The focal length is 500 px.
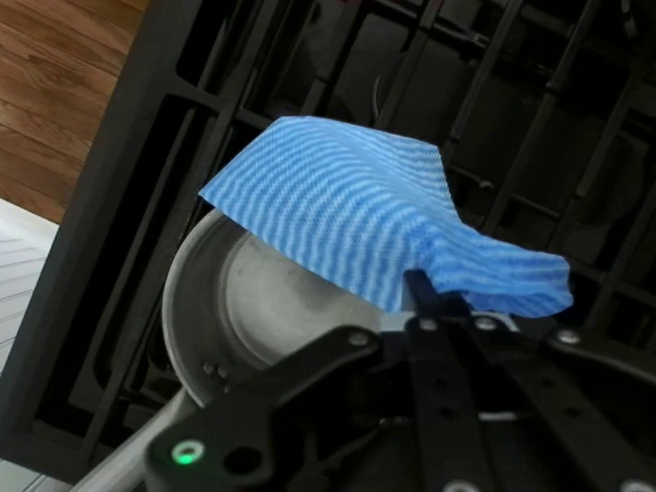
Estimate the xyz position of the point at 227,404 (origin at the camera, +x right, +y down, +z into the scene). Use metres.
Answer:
(-0.020, 0.031, 0.098)

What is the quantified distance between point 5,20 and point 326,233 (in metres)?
1.391

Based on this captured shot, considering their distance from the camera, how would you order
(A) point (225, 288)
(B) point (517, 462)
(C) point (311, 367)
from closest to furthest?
1. (B) point (517, 462)
2. (C) point (311, 367)
3. (A) point (225, 288)

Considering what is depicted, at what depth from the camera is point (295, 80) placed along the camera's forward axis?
1.189ft

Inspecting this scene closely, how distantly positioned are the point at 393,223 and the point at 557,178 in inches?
10.39

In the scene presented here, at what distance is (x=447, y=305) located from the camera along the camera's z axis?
14.1 centimetres

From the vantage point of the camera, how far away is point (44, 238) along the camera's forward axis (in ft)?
3.750

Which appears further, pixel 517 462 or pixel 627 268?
pixel 627 268

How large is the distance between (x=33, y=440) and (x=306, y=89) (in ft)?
1.043

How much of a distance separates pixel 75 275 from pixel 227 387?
13.9cm

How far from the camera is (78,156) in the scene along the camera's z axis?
1.267 metres

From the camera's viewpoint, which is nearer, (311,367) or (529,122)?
(311,367)

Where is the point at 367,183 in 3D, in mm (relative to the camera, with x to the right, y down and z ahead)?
(15, -24, 192)

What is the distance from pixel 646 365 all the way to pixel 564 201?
308 millimetres

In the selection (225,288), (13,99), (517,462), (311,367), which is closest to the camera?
(517,462)

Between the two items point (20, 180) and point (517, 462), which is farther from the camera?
point (20, 180)

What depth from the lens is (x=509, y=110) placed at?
38.4 centimetres

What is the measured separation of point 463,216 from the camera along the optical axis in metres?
0.370

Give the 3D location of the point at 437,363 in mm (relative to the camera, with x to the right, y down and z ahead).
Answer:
(23, 24, 104)

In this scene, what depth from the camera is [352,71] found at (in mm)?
381

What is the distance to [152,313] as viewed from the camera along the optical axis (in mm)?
362

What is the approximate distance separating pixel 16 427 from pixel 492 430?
1.239ft

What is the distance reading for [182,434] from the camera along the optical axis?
90 millimetres
